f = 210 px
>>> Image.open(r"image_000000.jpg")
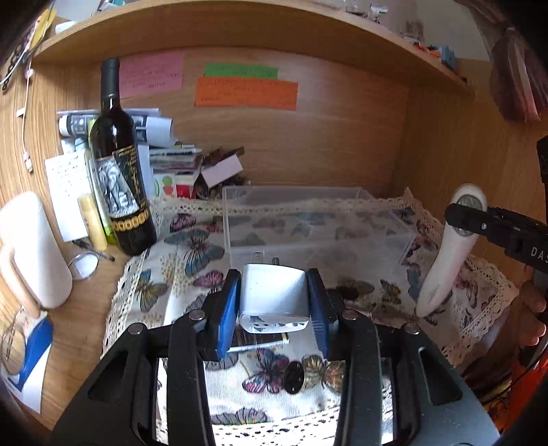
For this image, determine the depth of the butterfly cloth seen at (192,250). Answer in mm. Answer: ~283 mm.
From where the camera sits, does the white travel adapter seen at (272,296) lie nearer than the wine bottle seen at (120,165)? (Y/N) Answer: Y.
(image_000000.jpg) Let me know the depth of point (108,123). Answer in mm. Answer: ~180 mm.
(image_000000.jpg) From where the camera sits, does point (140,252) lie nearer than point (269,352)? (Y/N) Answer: N.
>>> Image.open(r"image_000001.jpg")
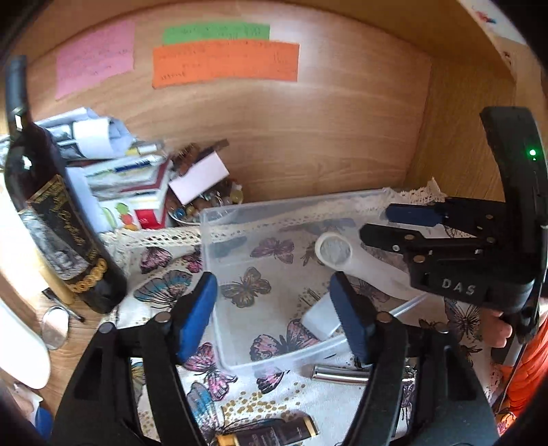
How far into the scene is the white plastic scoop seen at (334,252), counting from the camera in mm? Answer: ~235 mm.
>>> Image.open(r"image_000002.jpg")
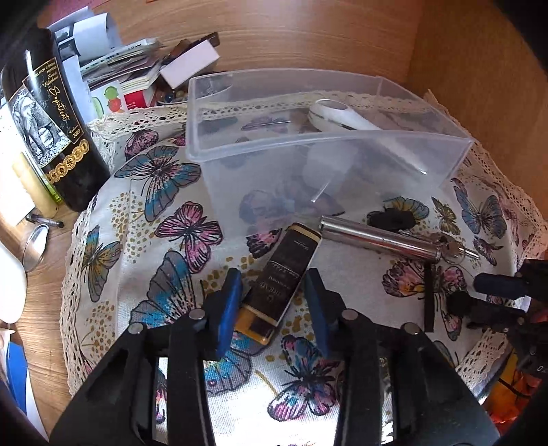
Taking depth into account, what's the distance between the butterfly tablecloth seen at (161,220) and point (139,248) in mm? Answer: ~28 mm.
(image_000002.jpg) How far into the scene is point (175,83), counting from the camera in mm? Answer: ~195 mm.
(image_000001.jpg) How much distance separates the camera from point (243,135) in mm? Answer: ~297 mm.
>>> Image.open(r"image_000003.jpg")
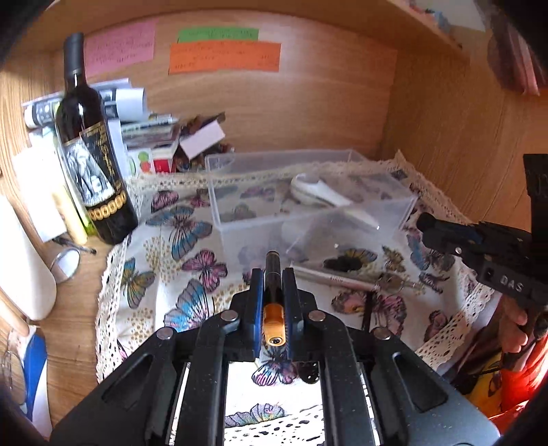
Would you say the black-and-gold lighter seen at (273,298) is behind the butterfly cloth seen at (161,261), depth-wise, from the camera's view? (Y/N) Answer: N.
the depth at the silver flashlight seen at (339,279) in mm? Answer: ~210 mm.
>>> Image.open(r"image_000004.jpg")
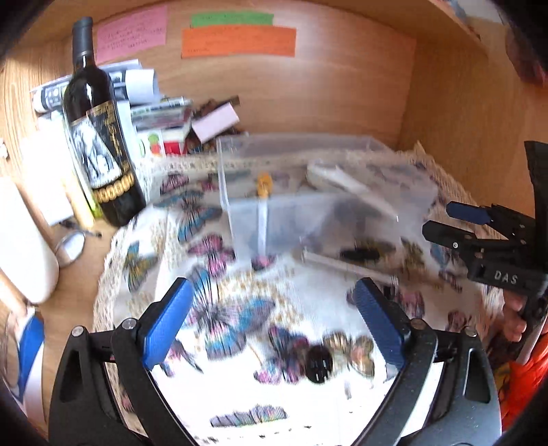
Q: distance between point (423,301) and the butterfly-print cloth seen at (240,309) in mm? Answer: ~186 mm.
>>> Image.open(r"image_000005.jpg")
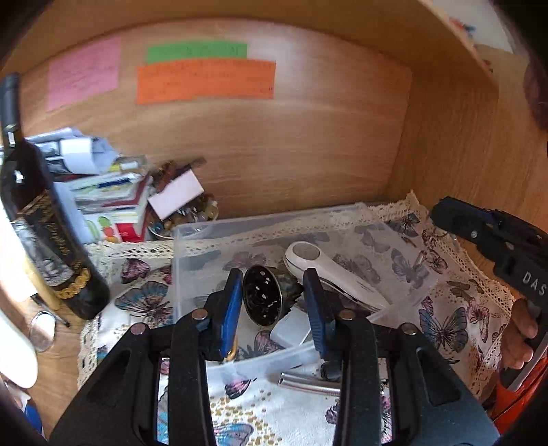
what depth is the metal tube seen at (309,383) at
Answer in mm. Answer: ~149 mm.
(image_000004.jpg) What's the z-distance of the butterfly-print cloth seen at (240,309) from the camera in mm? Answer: ~166 mm.
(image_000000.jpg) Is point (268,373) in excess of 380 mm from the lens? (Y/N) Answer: N.
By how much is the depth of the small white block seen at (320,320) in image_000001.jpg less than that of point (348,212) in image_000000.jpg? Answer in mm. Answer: 267 mm.
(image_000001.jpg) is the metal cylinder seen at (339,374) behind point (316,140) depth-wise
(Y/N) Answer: N.
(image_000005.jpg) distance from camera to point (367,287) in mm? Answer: ~228 mm.
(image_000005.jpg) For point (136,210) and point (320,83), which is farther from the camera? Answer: Point (320,83).
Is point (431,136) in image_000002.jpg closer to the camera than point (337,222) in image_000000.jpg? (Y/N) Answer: Y.
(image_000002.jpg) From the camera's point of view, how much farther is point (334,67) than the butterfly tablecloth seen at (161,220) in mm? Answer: ~160 mm.
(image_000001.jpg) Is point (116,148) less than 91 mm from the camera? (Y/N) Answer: N.
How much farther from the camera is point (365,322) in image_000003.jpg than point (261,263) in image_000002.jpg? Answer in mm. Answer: 49 mm.
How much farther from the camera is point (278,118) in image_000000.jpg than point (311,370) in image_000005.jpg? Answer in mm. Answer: 237 mm.
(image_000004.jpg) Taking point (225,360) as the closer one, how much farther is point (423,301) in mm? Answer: ~38 mm.
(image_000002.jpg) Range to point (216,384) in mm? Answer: ~85 mm.
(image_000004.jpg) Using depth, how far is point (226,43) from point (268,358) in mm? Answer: ~439 mm.
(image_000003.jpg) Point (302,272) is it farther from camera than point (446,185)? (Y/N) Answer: N.
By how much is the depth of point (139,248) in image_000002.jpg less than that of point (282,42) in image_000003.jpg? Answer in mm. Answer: 161 mm.
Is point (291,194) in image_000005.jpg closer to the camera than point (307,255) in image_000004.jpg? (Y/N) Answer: N.
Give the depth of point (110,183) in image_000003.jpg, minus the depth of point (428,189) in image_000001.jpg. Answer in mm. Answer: -171 mm.
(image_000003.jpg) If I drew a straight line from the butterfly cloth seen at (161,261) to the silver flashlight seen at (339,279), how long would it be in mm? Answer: ~200 mm.
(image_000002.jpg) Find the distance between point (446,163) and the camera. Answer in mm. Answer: ~152 mm.
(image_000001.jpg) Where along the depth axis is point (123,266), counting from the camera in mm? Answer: ~217 mm.
